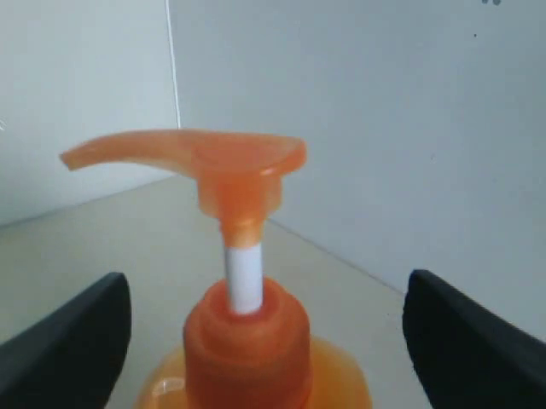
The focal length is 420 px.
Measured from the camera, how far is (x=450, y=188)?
0.41 meters

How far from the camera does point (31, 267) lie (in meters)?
0.56

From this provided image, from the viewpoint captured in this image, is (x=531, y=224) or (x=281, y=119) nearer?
(x=531, y=224)

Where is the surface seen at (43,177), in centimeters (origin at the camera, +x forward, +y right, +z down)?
(66.8, -36.0, -1.4)

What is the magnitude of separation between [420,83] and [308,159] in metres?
0.19

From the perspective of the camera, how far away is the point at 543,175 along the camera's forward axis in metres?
0.34

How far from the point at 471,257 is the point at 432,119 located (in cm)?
14.0

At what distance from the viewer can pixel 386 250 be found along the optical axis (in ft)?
1.62

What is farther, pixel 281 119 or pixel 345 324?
pixel 281 119

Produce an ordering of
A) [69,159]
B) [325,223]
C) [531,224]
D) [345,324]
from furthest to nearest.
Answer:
[69,159] → [325,223] → [345,324] → [531,224]

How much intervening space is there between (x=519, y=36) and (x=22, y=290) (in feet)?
1.89

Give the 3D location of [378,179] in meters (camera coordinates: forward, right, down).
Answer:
(0.474, 0.120, -0.008)

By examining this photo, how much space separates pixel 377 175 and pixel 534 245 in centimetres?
16.4

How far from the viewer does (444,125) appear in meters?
0.40

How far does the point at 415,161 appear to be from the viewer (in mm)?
431

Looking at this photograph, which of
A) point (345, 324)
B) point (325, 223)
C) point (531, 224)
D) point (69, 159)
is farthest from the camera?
point (69, 159)

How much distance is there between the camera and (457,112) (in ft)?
1.26

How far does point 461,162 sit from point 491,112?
5.3cm

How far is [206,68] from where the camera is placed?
67.6 centimetres

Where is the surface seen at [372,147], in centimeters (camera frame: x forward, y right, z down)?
(46.8, 11.2, -4.3)

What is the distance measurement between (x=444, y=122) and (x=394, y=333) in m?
0.22

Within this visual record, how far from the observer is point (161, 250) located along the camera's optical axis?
1.927 feet

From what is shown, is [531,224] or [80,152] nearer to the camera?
[531,224]
